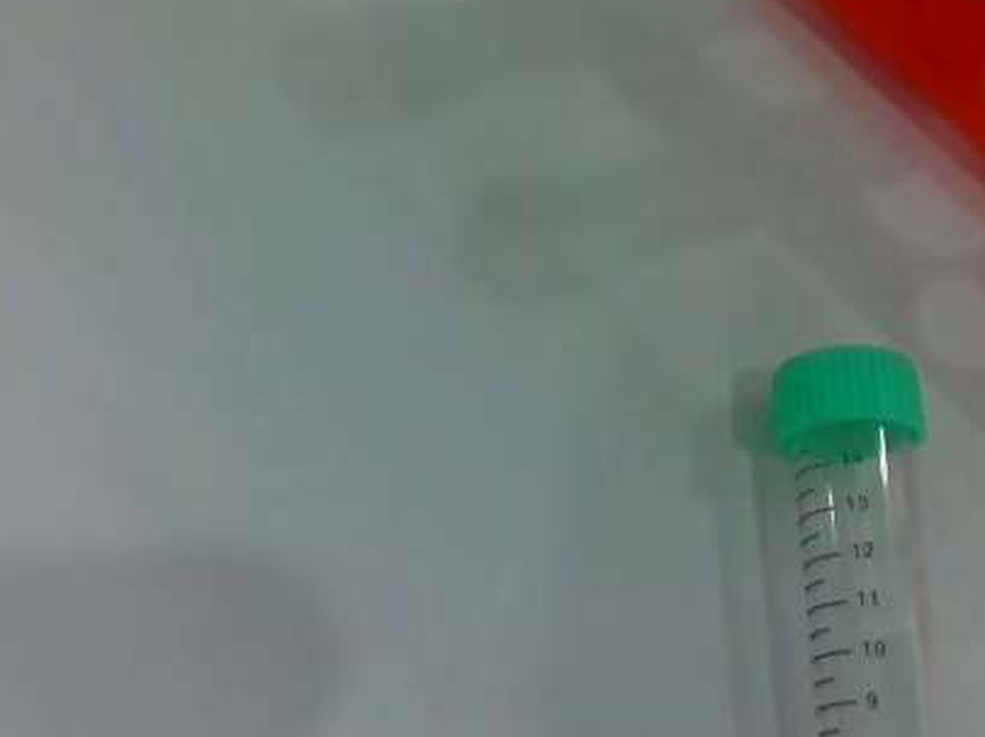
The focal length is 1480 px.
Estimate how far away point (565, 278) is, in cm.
21.4
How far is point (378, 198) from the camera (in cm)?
21.1
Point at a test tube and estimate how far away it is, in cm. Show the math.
Location: (835, 477)
Edges: (767, 590), (918, 581)
Span in pixels = √((918 - 767)² + (590 - 581)²) = 151 px
Physical span ≈ 2.0 cm
Distance from the camera = focal length · physical span / span in pixels = 1480 · 2.0 / 151 = 19.6 cm
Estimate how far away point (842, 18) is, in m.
0.243
